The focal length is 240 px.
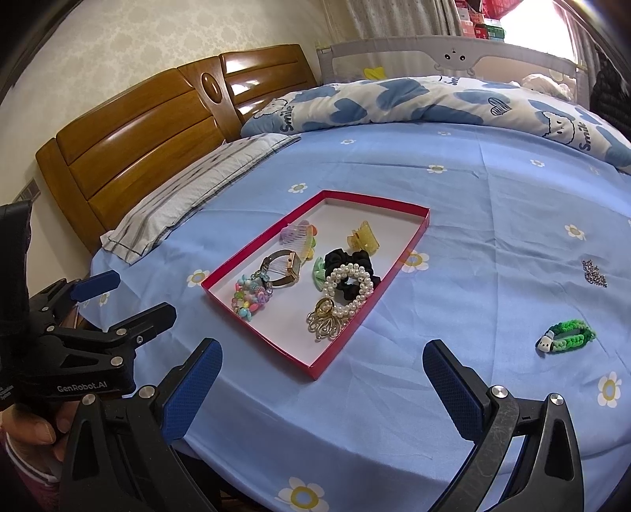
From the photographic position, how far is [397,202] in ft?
1.201

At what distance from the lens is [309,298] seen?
291mm

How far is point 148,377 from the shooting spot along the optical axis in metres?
0.255

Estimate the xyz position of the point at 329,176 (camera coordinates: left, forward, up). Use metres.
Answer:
(-0.020, 0.544, 0.223)

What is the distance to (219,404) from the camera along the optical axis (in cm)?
20.6

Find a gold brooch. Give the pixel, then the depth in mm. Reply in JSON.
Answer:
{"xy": [325, 321], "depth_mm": 253}

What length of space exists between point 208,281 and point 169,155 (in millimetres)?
871

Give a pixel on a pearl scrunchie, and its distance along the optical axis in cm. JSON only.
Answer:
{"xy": [349, 286], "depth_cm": 26.3}

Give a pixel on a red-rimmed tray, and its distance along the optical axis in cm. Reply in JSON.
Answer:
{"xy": [410, 242], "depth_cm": 29.2}

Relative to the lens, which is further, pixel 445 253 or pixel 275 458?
pixel 445 253

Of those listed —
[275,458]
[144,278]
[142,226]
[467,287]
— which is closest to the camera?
[275,458]

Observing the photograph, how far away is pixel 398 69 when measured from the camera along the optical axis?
112.3 centimetres

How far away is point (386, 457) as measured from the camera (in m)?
0.141

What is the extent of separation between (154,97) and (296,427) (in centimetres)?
123.6

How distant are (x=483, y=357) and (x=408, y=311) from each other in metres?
0.095

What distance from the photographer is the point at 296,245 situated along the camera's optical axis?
367 mm

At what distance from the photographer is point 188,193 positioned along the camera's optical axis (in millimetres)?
605

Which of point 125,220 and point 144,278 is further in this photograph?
point 125,220

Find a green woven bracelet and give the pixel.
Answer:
(566, 335)

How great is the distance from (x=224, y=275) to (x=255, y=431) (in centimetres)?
22.6

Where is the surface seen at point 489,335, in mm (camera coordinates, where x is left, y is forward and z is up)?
(-171, 197, -66)
